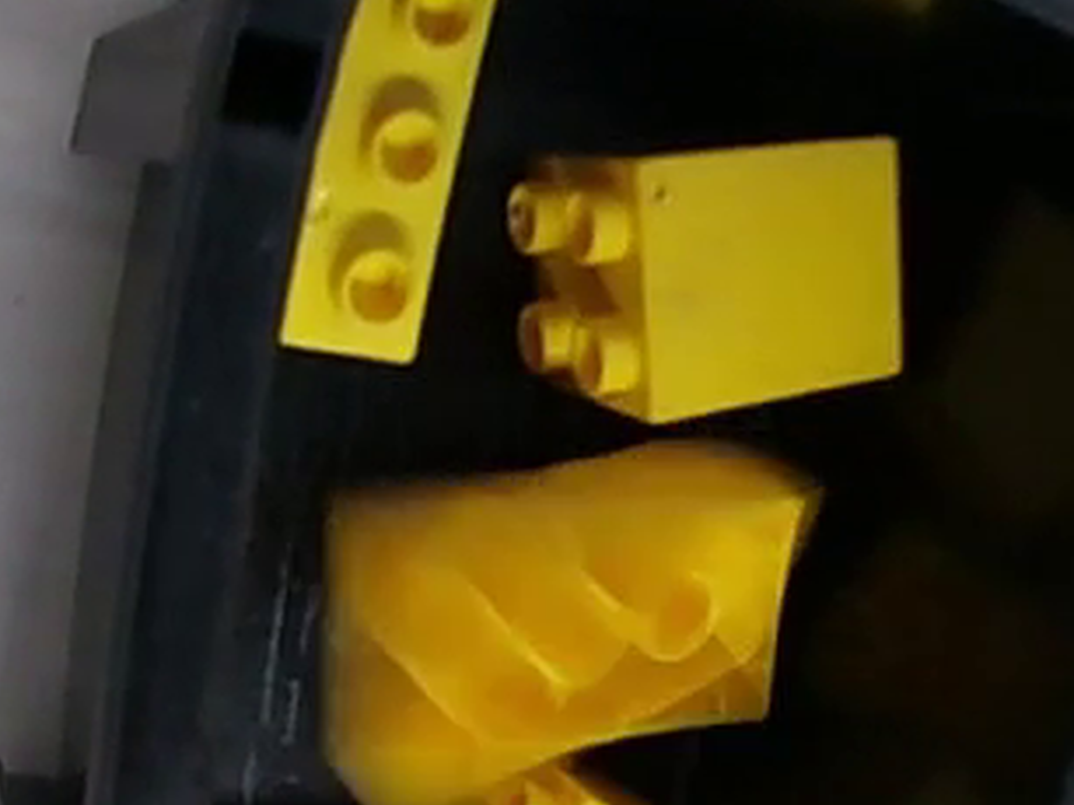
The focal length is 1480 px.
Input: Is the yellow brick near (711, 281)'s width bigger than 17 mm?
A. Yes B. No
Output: A
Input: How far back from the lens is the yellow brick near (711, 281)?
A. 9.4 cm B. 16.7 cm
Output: B
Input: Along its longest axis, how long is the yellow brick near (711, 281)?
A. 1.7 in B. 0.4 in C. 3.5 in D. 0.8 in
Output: A
